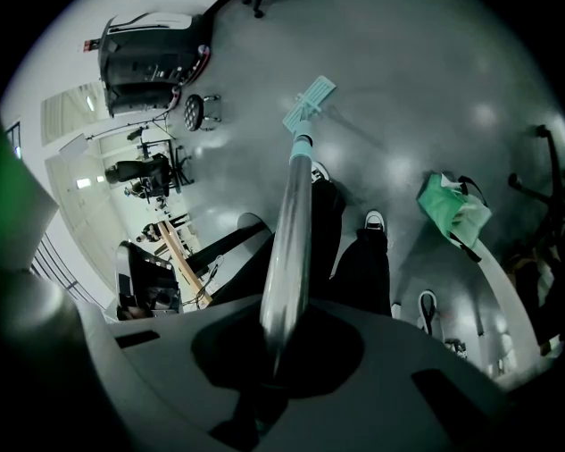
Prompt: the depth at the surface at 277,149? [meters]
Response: 0.836 m or so.

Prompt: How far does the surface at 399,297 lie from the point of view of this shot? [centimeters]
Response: 70.5 cm.

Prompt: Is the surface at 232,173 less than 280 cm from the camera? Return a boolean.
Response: true

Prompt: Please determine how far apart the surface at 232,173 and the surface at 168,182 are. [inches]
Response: Roughly 45.8 in.

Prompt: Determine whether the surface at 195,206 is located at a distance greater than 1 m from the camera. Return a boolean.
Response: true

